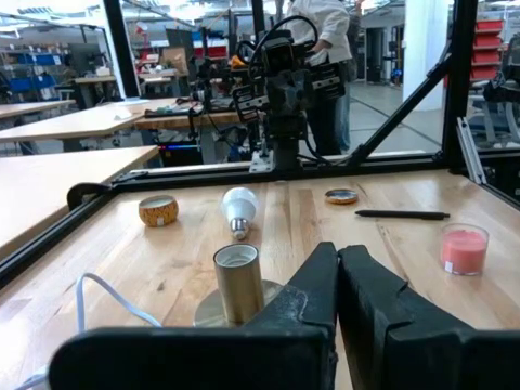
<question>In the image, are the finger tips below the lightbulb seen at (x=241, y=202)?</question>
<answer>yes</answer>
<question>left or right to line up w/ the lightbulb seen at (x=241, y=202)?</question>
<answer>left</answer>
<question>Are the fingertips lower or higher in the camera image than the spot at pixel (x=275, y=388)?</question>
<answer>higher</answer>
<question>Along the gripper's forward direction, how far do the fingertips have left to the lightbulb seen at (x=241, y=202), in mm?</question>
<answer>395</answer>
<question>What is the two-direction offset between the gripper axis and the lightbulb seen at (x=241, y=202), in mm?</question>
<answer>110 left, 129 down</answer>
